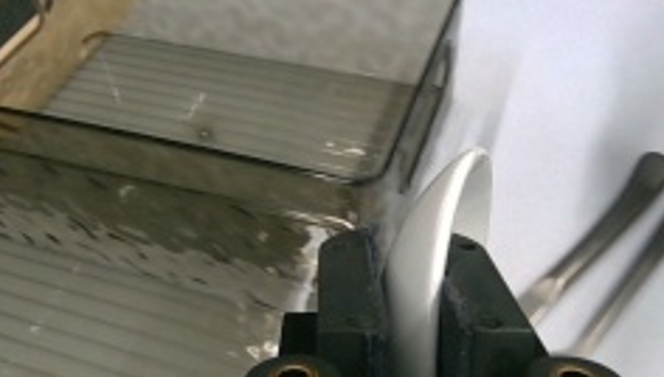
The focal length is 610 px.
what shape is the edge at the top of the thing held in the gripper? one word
curved
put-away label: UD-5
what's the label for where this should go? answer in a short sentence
it should go to UD-5.
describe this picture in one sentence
a black gripper holds a smooth white curved object beside a see-through grey plastic container, with metal utensil-like handles on a white surface to the right.
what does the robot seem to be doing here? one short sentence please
it seems to be moving a curved white object it's gripping near a clear grey tray.
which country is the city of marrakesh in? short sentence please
marrakesh is in morocco.
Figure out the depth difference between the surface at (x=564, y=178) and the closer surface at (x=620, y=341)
~0.061 m
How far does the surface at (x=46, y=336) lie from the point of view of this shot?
~0.275 m
